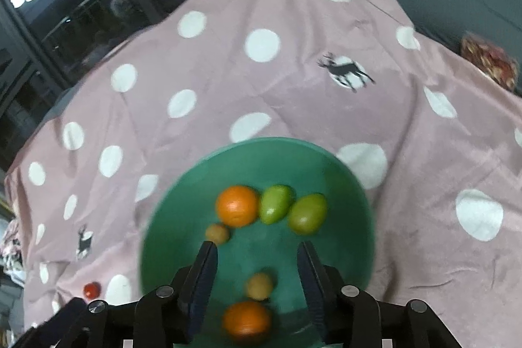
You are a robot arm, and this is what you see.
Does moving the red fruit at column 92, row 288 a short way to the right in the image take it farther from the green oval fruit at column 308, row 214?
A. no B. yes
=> A
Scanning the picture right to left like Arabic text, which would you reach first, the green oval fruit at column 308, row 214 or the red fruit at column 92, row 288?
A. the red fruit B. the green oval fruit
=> B
